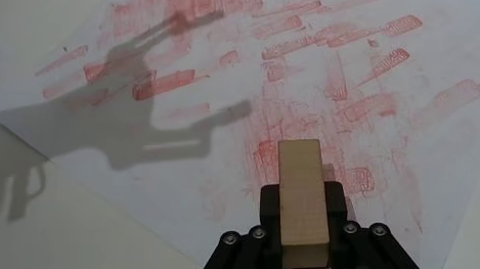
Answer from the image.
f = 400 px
Before I do anything, I need to know how wide the small light-tan wooden block stamp is. In cm, please.
1.7
If I drew a straight line from the small light-tan wooden block stamp at 305,229 to the paper at 234,50, how long would it be? In cm, please.
12.7
Guess the length of the small light-tan wooden block stamp. In cm, please.
5.0
